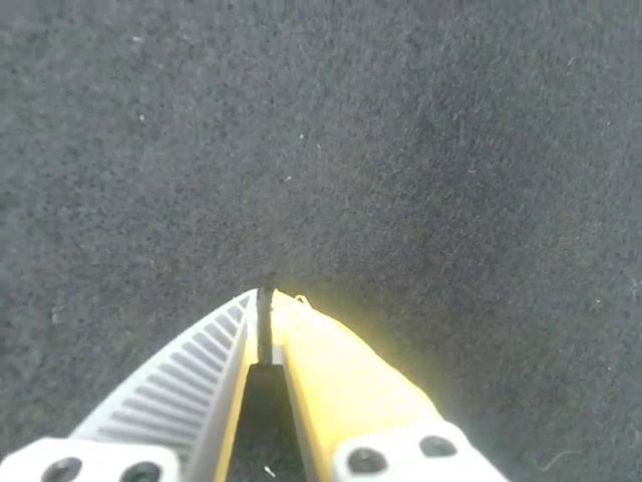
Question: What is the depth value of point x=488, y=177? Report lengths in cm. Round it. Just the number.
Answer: 17

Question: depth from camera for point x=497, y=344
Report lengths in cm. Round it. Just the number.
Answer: 17

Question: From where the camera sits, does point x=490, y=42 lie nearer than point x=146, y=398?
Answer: no

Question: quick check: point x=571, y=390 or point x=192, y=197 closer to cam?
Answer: point x=192, y=197

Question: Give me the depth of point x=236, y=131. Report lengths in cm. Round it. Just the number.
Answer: 14

